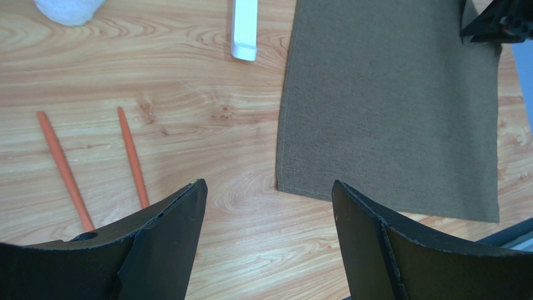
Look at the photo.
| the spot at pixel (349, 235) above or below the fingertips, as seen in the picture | below |
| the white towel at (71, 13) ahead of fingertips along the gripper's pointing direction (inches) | 7 |
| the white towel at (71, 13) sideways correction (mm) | left 191 |
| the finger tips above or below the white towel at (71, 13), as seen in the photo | below |
